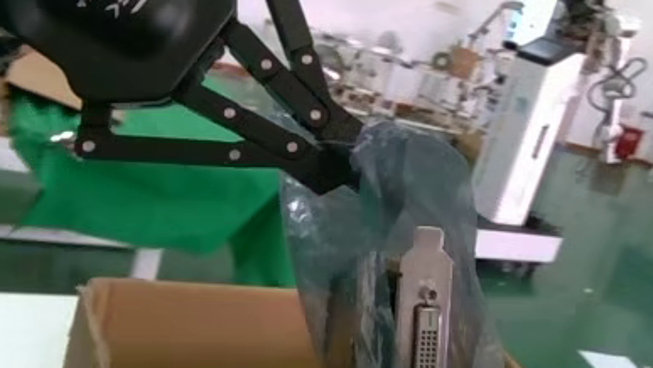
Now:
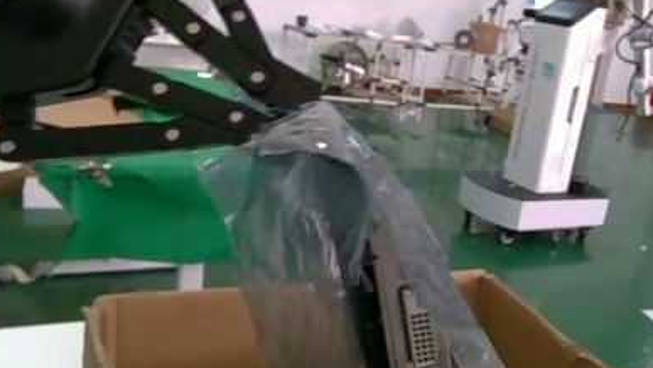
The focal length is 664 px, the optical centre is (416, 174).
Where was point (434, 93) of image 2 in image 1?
[405, 109]
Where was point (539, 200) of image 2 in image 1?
[495, 229]
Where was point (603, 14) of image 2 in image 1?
[580, 59]
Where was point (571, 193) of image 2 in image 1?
[526, 227]
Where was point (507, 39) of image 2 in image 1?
[483, 67]
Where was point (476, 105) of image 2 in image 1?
[445, 127]
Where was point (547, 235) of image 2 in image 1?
[497, 265]
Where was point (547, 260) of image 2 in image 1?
[494, 290]
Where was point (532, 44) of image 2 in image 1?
[509, 77]
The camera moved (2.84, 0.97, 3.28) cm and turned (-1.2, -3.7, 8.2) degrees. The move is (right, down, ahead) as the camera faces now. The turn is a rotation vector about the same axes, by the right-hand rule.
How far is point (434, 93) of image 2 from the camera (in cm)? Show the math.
In image 1: (405, 109)
Lens distortion: small
Corrected for the turn = (405, 109) rotated by (1.2, 3.7, -8.2) degrees = (438, 94)
Disparity in x = 438 − 434 = 4 px, too small to triangulate
Depth by eye ≈ 624.4 cm
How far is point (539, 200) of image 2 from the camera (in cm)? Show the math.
In image 1: (495, 229)
Lens distortion: small
Corrected for the turn = (495, 229) rotated by (1.2, 3.7, -8.2) degrees = (545, 201)
Disparity in x = 545 − 539 = 6 px, too small to triangulate
Depth by eye ≈ 309.0 cm
